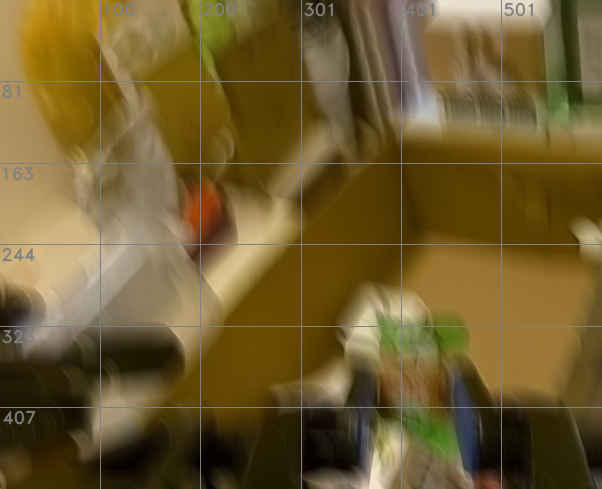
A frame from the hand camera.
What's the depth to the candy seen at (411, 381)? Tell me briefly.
Close to 14.0cm.
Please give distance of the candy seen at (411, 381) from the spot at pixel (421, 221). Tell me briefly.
I get 40.7cm.
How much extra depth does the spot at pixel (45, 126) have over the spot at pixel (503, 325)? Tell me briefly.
by 114.4cm
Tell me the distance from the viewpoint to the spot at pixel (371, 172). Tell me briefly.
47.2cm, roughly.
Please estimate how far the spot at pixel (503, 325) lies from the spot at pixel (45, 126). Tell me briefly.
Roughly 157.4cm.
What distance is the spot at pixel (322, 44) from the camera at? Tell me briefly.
Somewhere near 155.2cm.
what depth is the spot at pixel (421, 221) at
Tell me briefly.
Roughly 53.2cm from the viewpoint.
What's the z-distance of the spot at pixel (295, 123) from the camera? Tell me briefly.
The spot at pixel (295, 123) sits about 149.7cm away.
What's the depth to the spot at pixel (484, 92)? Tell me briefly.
55.6cm, roughly.
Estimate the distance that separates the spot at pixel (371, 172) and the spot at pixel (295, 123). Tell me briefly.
roughly 106.4cm
